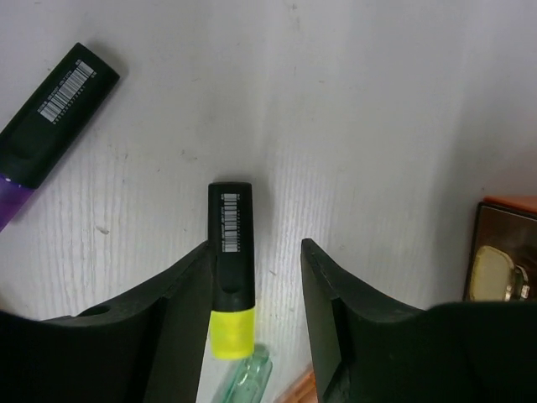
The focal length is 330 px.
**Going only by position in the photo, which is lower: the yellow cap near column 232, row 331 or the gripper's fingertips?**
The yellow cap near column 232, row 331 is lower in the photo.

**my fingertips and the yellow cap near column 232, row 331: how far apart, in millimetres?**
Close to 70 millimetres.

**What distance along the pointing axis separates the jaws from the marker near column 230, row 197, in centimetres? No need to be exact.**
About 4 centimetres.

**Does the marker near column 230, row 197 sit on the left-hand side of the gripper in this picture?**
yes

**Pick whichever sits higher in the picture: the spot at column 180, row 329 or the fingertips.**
The fingertips are higher in the picture.

